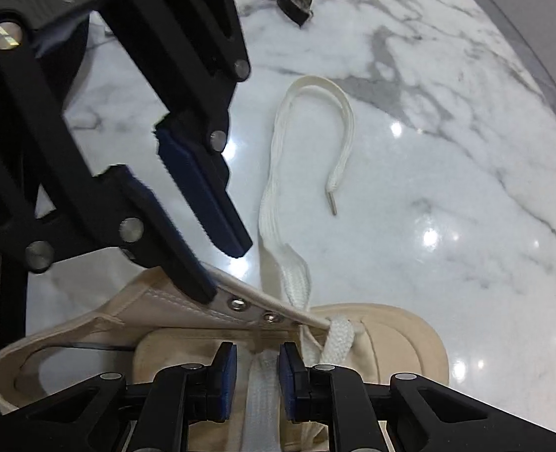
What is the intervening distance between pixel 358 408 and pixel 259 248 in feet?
0.58

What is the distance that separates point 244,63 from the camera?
122 millimetres

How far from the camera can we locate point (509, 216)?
11.59 inches

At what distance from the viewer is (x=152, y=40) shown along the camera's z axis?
0.09 meters

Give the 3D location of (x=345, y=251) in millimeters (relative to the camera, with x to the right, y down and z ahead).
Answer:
(47, 17, 258)

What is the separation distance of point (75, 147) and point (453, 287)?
0.26m

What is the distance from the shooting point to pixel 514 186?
311mm

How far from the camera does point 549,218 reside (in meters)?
0.30

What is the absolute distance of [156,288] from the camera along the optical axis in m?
0.14

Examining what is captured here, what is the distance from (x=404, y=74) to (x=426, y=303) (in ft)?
0.78

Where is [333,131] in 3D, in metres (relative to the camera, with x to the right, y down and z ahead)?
(0.047, -0.080, 0.303)

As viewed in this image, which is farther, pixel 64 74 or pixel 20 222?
pixel 64 74

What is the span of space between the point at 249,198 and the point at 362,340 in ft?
0.45

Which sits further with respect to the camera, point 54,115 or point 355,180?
point 355,180

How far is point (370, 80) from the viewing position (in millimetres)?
339

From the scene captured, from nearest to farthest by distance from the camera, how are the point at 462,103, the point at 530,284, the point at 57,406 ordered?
the point at 57,406, the point at 530,284, the point at 462,103

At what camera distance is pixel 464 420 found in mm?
66

